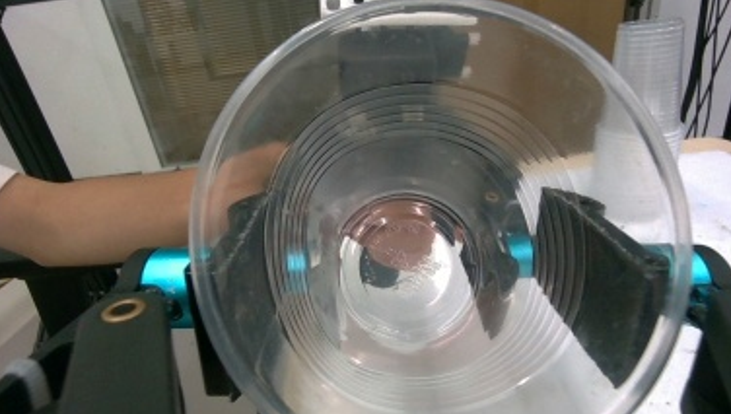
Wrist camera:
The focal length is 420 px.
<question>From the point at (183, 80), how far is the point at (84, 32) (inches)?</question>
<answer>approx. 20.8 in</answer>
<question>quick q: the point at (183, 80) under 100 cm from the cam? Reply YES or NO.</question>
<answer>NO</answer>
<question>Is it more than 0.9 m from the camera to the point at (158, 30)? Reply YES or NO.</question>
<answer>YES</answer>
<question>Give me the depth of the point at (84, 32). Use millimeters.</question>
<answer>approx. 2147 mm</answer>
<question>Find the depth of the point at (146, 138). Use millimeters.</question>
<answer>approx. 2418 mm</answer>
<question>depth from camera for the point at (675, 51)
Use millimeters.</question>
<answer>approx. 350 mm</answer>
